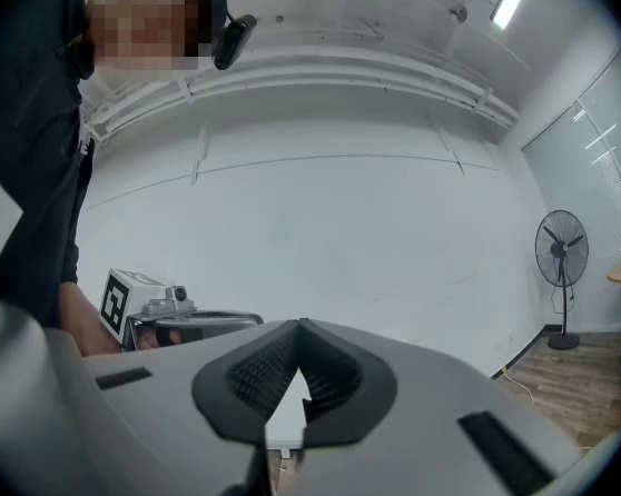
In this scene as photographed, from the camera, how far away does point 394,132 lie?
4.228 ft

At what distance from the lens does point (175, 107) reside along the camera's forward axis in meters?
1.110

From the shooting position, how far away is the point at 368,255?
105.0cm

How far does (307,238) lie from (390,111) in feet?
5.317

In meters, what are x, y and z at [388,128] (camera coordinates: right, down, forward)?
(0.757, -1.101, 1.296)

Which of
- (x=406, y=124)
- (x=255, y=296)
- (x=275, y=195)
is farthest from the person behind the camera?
(x=406, y=124)

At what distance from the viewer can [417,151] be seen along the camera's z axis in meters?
1.258

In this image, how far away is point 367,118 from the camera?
1.307 meters

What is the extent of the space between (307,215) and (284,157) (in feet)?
1.659

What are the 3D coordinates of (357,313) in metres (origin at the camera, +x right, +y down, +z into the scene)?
(0.287, 0.393, 0.979)

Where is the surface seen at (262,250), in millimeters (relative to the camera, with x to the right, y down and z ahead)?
(-300, 19, 1016)

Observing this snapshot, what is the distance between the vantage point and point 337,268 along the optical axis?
3.360ft

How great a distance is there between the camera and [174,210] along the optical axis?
1017 mm

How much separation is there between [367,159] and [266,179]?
2.614 feet

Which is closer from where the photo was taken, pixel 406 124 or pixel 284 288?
pixel 284 288

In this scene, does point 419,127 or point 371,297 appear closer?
point 371,297

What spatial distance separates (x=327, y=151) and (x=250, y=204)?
0.712m

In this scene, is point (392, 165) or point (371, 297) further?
point (392, 165)

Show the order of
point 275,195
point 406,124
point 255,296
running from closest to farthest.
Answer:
point 255,296 < point 275,195 < point 406,124

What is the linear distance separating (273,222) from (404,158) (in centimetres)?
120.7

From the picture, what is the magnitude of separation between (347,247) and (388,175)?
0.677m

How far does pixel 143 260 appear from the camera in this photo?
926mm

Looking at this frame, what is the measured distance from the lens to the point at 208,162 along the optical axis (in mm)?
1101
